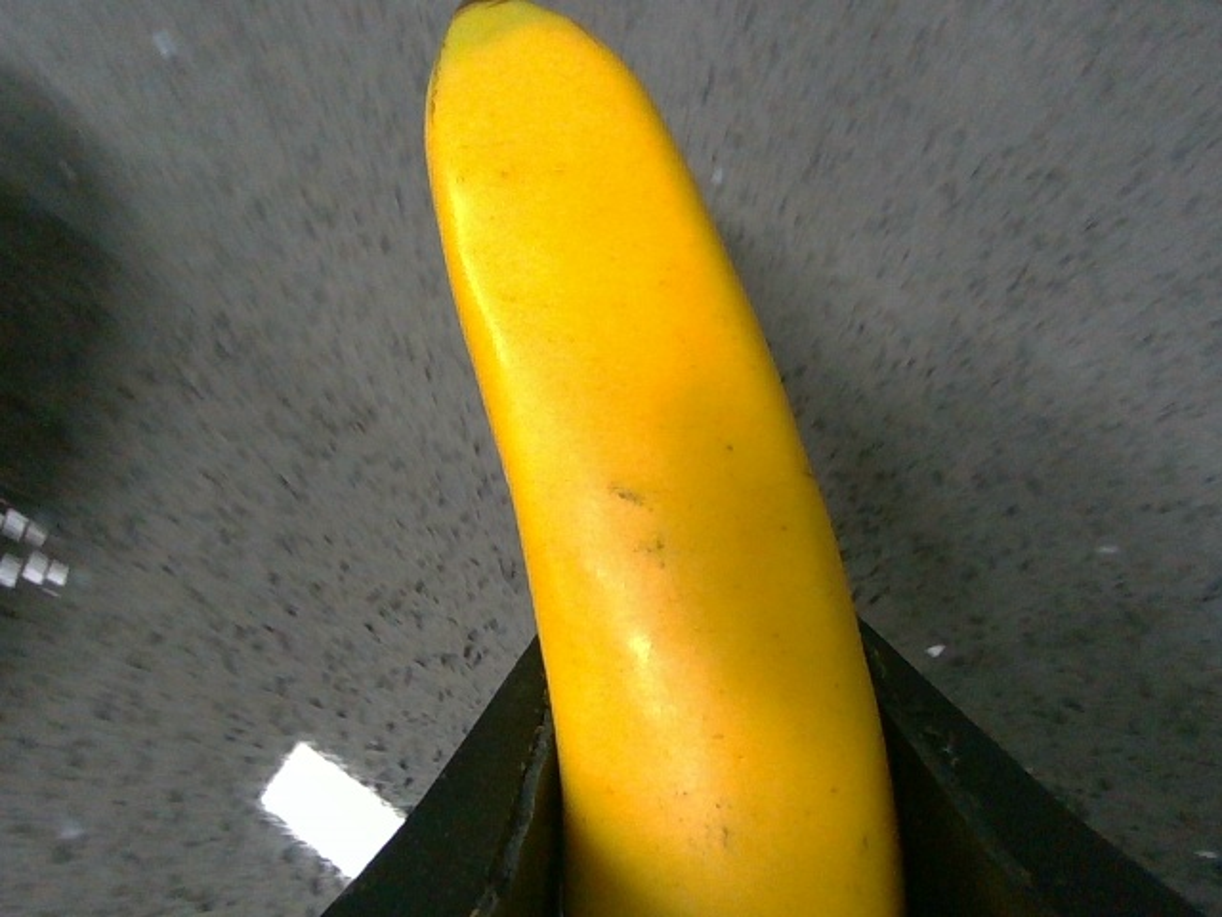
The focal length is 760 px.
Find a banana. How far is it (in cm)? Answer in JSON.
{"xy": [718, 736], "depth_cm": 6.7}
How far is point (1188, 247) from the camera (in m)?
0.16
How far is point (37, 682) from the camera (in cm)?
16.2
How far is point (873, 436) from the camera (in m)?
0.16
